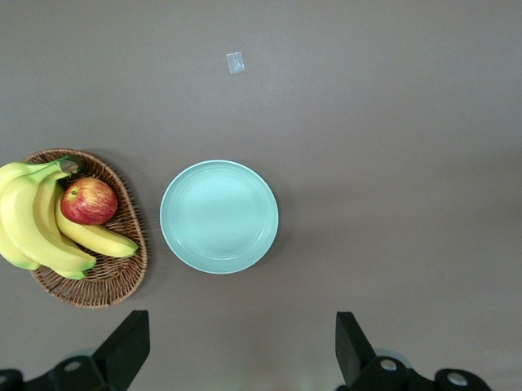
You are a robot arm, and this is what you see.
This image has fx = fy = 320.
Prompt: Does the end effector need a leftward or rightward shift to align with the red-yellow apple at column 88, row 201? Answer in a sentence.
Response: For alignment with the red-yellow apple at column 88, row 201, the direction of travel is left.

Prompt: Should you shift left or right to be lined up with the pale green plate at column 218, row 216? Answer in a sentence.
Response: The side of the gripper that the pale green plate at column 218, row 216 is on is the left.

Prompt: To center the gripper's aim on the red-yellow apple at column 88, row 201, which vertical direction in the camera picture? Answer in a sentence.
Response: As shown by the wrist cam, the gripper reaches the red-yellow apple at column 88, row 201 in aim by moving up.

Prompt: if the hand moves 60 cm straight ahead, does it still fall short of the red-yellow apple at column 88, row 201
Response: no

